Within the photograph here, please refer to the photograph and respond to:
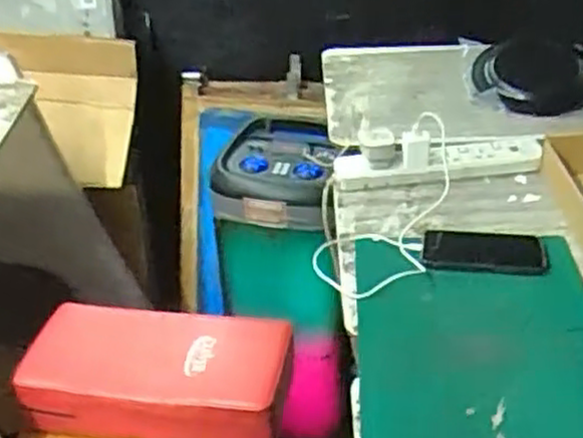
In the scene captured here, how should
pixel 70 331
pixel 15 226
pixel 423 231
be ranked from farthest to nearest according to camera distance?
pixel 15 226 > pixel 70 331 > pixel 423 231

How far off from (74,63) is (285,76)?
483 mm

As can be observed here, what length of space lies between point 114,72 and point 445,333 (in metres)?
1.076

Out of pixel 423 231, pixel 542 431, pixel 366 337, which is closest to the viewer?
pixel 542 431

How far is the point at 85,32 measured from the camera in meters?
1.682

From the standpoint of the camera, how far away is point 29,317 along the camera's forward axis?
179.3cm

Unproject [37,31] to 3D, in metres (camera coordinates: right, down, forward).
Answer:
(-0.548, -0.405, 1.683)

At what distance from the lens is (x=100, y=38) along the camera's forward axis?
1.672 meters

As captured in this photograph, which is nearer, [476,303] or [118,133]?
[476,303]

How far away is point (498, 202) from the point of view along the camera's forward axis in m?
1.136

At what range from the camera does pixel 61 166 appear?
1.615 m

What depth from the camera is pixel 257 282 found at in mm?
1454

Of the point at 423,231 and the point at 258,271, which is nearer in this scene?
the point at 423,231

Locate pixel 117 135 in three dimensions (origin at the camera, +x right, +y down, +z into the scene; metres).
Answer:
(-0.394, -0.191, 1.757)

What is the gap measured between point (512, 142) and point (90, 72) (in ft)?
3.170

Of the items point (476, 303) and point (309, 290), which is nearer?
point (476, 303)

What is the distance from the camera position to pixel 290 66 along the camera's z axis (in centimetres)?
184.6

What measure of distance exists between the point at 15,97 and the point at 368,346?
34.09 inches

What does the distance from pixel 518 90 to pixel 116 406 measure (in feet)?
2.918

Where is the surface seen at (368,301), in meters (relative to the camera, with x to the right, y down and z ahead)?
(0.099, 0.105, 0.958)

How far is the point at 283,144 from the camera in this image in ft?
4.642

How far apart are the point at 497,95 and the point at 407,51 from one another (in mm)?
254

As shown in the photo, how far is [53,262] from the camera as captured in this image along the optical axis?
175.0 centimetres
